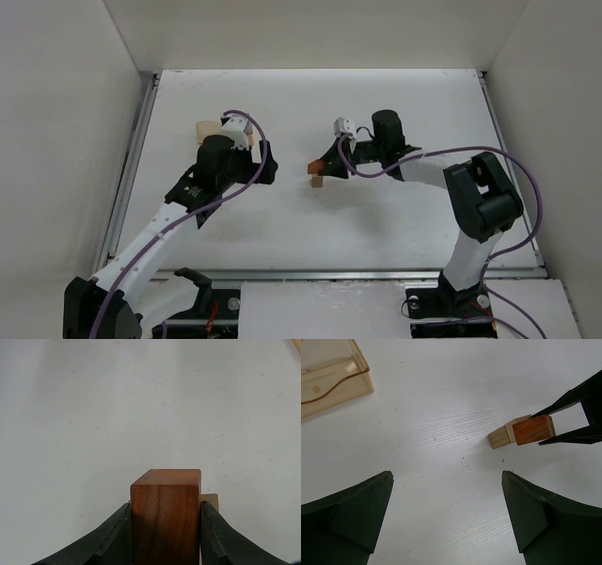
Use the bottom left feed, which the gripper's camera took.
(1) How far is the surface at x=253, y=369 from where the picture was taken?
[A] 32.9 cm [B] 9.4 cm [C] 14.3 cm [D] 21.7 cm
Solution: A
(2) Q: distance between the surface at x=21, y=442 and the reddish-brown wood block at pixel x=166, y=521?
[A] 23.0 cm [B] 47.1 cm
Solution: A
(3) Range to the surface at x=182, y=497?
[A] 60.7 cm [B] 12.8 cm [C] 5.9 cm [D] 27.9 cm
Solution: B
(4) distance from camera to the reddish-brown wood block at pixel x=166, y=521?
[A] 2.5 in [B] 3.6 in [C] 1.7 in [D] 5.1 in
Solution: D
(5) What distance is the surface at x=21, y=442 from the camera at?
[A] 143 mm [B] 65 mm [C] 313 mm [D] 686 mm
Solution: C
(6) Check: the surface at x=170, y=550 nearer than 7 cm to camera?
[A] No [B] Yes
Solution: A
